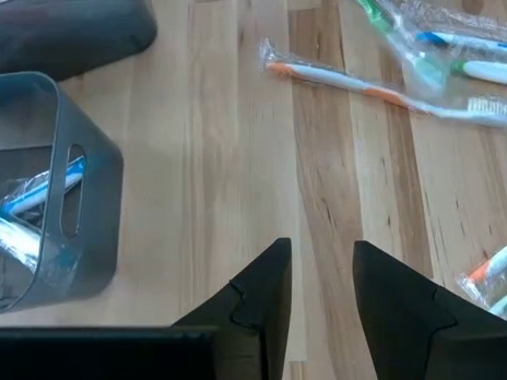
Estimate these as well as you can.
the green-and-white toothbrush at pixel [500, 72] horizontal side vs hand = Right.
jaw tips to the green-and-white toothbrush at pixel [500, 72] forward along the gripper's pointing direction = 188mm.
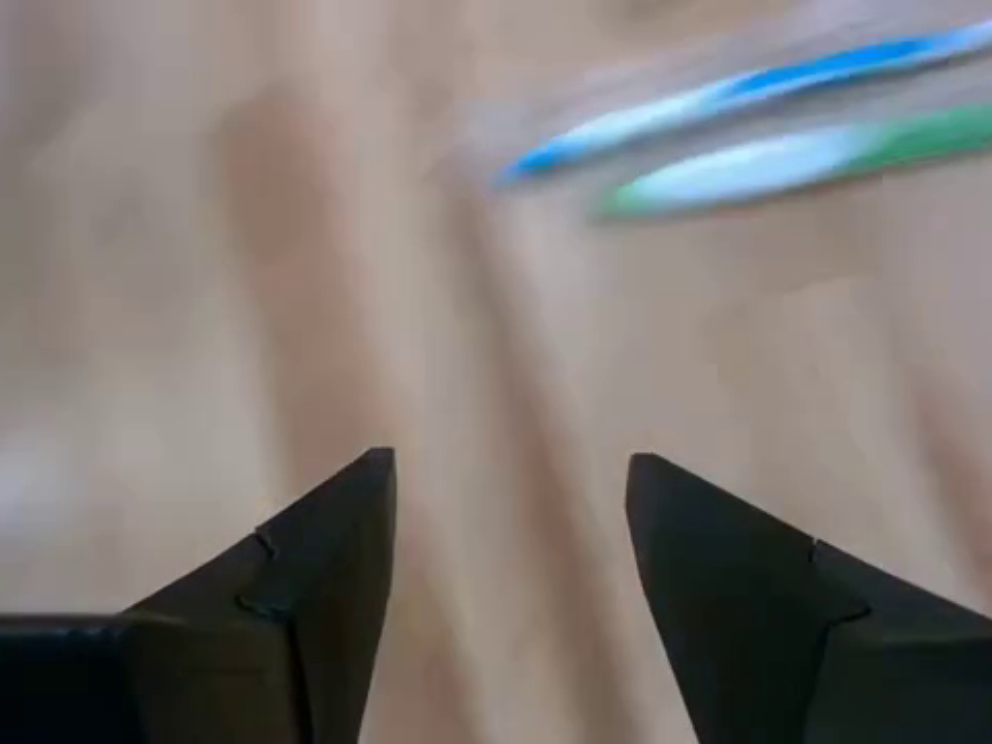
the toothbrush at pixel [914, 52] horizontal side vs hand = Right.
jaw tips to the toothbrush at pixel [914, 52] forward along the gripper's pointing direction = 110mm.
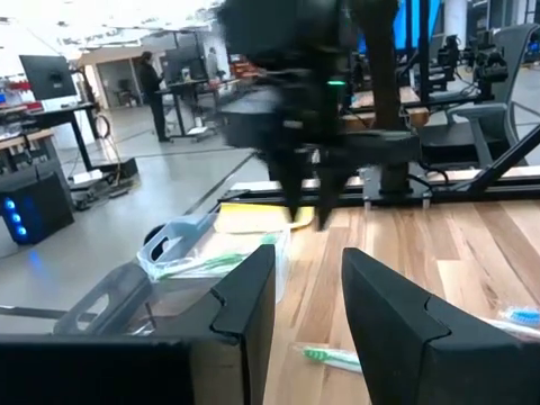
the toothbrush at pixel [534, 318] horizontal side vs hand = Right.
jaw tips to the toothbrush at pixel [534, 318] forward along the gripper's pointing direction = 234mm.
